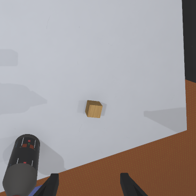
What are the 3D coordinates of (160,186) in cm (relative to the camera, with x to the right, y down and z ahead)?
(68.2, 96.4, 201.5)

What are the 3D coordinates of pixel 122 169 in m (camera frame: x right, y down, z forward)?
(0.240, 0.707, 1.800)

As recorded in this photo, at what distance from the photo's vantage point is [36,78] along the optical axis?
0.390 metres

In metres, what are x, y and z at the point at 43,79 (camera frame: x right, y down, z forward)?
(-0.121, -0.042, 0.395)

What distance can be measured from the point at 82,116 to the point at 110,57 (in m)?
0.159

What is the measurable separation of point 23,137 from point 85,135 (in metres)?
0.155

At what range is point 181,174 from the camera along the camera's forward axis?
2023mm

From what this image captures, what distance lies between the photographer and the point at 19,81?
383 millimetres

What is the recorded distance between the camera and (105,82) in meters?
0.433

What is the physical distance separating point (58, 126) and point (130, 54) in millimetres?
245

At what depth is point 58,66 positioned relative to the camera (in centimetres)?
39.3

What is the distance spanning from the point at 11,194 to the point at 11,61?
0.253 m

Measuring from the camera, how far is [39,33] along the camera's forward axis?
361mm

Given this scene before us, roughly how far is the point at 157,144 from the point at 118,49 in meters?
1.582

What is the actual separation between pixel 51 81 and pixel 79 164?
0.822 ft

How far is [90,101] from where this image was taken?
43.2cm

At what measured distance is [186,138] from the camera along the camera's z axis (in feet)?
6.092

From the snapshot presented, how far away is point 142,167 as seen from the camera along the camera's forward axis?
72.99 inches
